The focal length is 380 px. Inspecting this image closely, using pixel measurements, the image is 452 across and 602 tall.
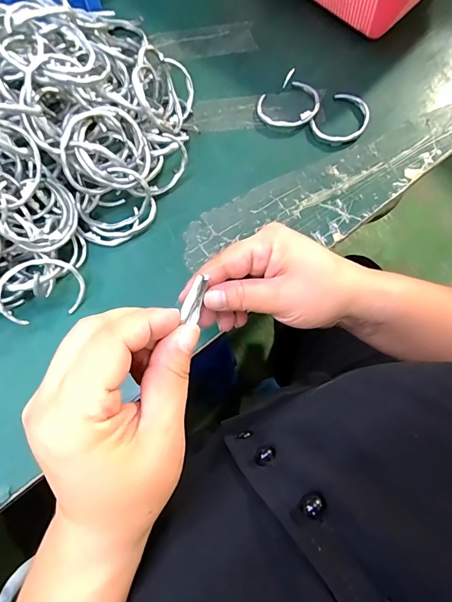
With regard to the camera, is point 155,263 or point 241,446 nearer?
point 241,446

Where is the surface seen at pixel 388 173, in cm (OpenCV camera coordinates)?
(16.8, -13.2, 39.0)

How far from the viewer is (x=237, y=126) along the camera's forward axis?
0.40m

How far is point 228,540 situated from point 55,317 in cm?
24.7

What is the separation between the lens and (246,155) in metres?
0.39

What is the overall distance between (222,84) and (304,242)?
26.9 cm

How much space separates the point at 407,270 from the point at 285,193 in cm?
92.0

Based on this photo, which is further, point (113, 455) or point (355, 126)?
point (355, 126)

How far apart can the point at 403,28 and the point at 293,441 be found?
492 millimetres

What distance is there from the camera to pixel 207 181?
382 mm

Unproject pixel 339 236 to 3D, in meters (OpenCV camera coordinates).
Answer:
(0.112, -0.064, 0.372)

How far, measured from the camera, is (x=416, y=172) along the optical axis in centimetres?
38.8

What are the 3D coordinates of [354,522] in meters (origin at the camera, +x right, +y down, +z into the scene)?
(0.053, 0.091, 0.156)

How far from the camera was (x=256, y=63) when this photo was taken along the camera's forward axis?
0.43 metres

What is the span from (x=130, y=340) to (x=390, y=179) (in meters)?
0.34

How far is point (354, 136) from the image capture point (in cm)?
39.6

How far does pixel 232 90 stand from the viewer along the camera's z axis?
0.41 meters

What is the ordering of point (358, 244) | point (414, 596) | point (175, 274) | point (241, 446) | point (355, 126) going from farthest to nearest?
point (358, 244) → point (355, 126) → point (175, 274) → point (241, 446) → point (414, 596)

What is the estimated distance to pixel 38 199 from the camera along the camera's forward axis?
33.5 cm

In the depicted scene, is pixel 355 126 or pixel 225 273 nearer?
pixel 225 273

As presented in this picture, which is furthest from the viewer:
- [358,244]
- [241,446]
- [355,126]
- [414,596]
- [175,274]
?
[358,244]

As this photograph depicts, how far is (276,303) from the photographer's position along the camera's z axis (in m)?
0.24

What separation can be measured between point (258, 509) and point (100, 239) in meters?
0.27
